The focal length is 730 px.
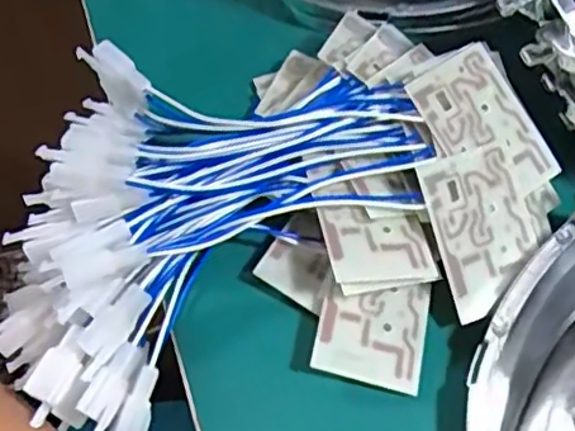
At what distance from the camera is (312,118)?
28.0cm

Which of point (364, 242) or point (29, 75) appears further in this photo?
point (29, 75)

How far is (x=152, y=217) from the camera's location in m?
0.28

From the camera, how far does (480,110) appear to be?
0.917 ft

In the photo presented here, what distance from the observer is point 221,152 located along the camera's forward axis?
0.28 m

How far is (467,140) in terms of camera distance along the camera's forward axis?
0.27 m

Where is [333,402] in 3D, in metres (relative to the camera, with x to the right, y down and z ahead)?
(0.017, 0.067, 0.264)

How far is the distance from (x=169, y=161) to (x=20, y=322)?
86mm

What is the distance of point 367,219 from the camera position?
0.887 ft

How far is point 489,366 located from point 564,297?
0.04 meters

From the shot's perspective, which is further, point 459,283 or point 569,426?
point 459,283

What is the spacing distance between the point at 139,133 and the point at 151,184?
0.03 m

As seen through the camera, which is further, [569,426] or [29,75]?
[29,75]

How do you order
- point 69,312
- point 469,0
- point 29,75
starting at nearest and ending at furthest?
1. point 69,312
2. point 469,0
3. point 29,75

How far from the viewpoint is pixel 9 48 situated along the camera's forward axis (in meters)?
1.04

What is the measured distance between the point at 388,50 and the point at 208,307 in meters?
0.13

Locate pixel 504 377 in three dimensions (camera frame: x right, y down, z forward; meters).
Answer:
(0.075, 0.056, 0.251)

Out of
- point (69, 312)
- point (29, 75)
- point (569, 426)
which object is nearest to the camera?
point (569, 426)

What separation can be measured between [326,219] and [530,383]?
0.299 ft

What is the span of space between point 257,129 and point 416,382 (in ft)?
0.37

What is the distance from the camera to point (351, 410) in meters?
0.26

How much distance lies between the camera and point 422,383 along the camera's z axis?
0.858 feet

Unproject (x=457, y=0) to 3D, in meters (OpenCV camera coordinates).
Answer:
(0.079, -0.100, 0.335)
